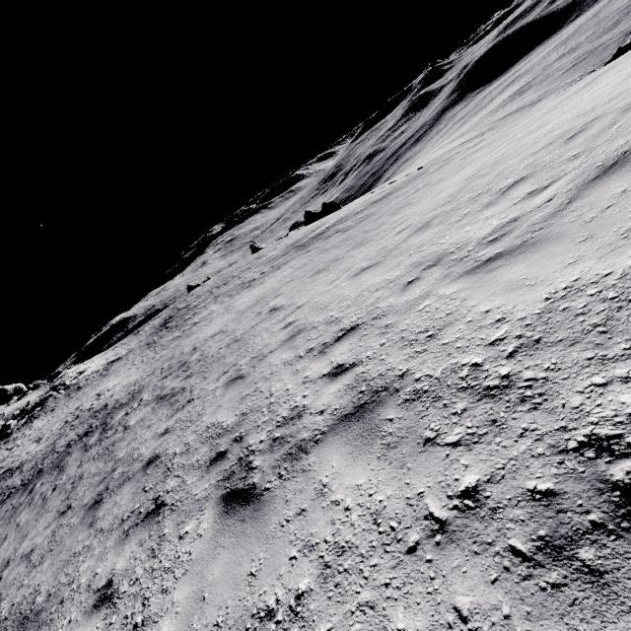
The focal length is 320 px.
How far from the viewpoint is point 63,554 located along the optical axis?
605 centimetres

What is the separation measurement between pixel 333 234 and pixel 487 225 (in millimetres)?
13710

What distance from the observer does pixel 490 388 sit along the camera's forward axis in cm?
230

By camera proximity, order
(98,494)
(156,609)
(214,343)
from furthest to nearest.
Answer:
1. (214,343)
2. (98,494)
3. (156,609)

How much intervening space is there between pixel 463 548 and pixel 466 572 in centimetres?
10

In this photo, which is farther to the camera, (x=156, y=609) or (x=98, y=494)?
(x=98, y=494)

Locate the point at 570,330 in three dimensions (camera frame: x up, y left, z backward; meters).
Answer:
(-0.11, -1.78, -2.20)

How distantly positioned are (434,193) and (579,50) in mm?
81023

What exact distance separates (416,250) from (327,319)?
2.30 metres

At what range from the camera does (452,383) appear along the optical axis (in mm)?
2629

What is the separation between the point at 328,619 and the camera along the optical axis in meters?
1.84

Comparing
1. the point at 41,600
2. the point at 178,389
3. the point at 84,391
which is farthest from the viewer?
the point at 84,391

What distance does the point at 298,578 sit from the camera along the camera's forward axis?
2.21m

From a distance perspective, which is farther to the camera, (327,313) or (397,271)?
(327,313)

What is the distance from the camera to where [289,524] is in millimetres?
2691

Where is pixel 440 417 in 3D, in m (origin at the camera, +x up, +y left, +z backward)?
(-0.79, -0.96, -2.43)

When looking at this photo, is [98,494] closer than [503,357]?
No

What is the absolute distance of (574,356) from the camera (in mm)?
2031

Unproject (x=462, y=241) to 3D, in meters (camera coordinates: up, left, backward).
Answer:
(1.24, -2.45, -5.25)

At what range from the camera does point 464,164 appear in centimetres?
1191

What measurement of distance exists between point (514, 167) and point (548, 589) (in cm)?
750

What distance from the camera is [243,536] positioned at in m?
2.99

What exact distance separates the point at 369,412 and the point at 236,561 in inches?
69.4
